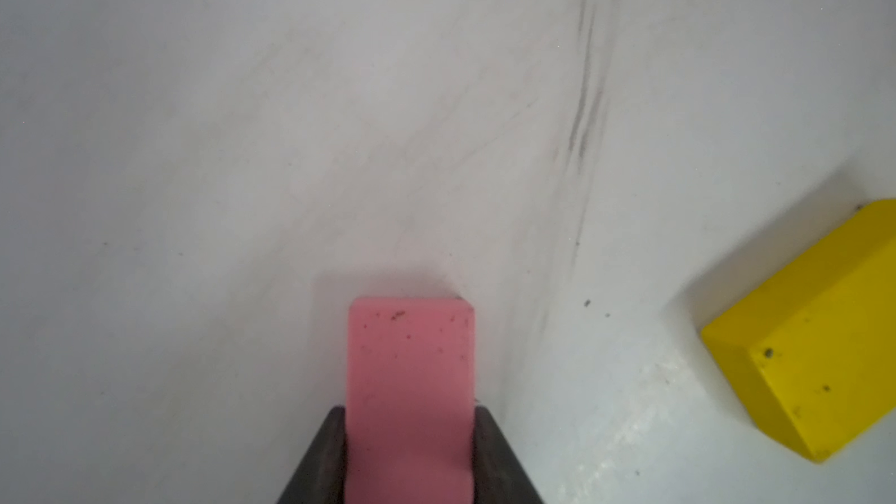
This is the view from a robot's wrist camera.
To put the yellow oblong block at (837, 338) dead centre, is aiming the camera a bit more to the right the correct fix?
Yes.
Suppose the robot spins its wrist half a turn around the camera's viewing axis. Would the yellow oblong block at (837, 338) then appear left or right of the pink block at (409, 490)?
Left.
